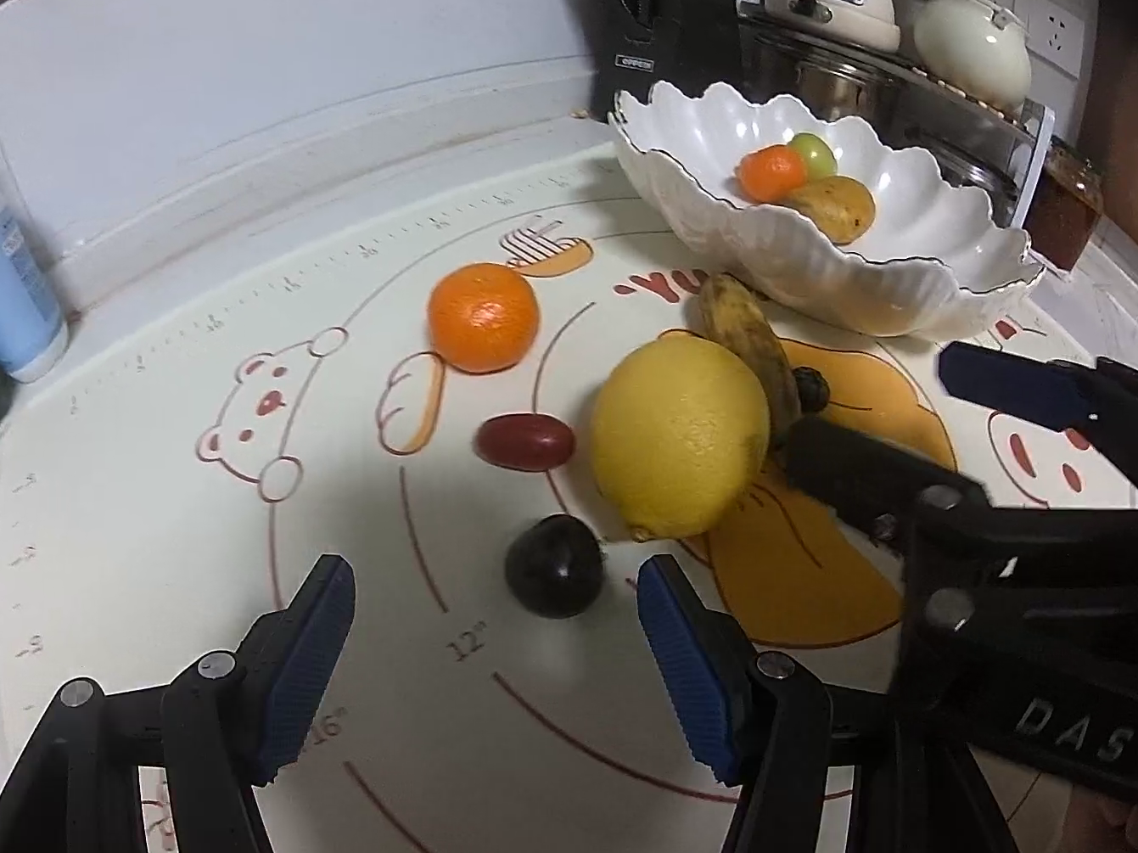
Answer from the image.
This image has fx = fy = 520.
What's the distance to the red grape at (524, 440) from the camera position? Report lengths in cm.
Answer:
Approximately 17.3 centimetres
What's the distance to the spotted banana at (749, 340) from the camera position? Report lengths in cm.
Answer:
Approximately 18.3 centimetres
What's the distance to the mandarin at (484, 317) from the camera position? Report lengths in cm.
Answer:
Approximately 19.3 centimetres
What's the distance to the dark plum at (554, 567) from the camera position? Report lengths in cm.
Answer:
Approximately 13.5 centimetres
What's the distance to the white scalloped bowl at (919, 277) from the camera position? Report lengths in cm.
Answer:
Approximately 14.4 centimetres
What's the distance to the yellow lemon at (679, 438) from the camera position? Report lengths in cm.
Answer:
Approximately 13.0 centimetres
